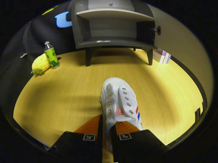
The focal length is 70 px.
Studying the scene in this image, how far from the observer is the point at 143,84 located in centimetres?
24.9

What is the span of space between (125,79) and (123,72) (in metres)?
0.045

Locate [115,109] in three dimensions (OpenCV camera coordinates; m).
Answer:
(0.014, 0.059, 0.127)

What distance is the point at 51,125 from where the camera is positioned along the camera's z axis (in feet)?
0.432

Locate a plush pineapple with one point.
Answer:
[40, 65]

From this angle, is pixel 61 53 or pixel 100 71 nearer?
pixel 100 71

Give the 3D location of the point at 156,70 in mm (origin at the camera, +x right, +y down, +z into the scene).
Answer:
(239, -64, 313)

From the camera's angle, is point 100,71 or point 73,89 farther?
point 100,71

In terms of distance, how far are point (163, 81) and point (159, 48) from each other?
0.541ft

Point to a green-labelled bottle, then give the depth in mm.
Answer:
[51,55], 278 mm

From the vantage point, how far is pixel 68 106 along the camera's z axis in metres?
0.186

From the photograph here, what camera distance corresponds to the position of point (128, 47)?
1.739 ft

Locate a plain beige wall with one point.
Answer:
(181, 43)

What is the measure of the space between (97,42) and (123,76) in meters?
0.193

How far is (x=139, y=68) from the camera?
1.036ft

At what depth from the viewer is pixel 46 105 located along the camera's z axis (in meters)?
0.177

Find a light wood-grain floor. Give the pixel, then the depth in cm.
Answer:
[60, 95], 21.3 cm

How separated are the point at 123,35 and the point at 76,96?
1.866 feet

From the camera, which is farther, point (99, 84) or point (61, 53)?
point (61, 53)

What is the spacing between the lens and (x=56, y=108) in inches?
6.95

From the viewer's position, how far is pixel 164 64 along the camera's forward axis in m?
0.367
